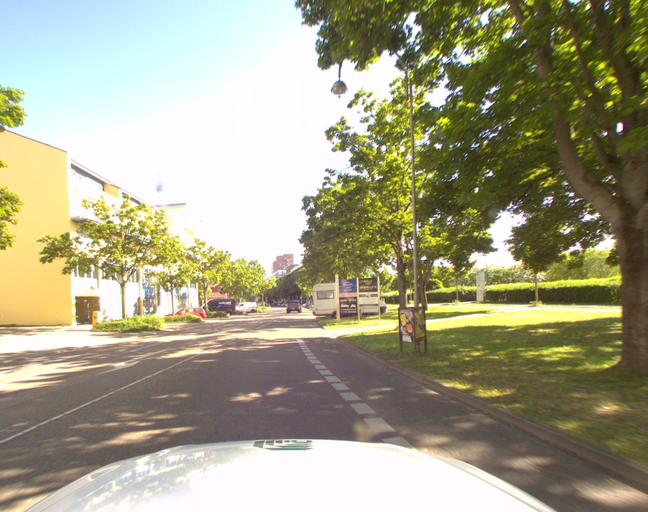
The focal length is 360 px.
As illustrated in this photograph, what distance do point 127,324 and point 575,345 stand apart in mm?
23905

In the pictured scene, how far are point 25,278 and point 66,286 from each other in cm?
381

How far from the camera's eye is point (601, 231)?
19.3 metres

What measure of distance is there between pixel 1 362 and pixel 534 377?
15.1m

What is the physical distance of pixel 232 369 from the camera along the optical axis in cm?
810

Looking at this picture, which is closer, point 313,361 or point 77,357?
point 313,361

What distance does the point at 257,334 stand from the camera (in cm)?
1780

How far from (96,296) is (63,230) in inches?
253

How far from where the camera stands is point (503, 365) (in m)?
7.87

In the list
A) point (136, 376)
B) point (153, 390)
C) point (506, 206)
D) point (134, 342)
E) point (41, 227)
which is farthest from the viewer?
point (41, 227)

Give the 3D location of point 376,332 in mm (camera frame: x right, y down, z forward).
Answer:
(2204, 3311, 15917)

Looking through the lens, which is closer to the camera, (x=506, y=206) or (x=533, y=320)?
(x=506, y=206)

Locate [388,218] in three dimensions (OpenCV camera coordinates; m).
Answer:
(2.47, -1.43, 15.46)

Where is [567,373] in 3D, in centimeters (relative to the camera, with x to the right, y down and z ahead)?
(426, 210, 683)

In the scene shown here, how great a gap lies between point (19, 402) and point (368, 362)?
24.2 ft

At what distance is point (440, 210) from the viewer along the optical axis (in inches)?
428

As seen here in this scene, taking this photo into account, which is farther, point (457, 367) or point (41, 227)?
point (41, 227)

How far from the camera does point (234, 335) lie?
17056 mm

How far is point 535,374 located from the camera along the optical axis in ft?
22.4

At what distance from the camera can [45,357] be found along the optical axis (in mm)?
11744

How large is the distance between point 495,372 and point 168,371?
6.95 m

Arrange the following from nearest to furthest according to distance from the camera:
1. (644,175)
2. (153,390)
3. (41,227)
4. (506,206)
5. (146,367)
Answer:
(153,390)
(644,175)
(146,367)
(506,206)
(41,227)

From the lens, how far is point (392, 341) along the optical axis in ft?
39.9
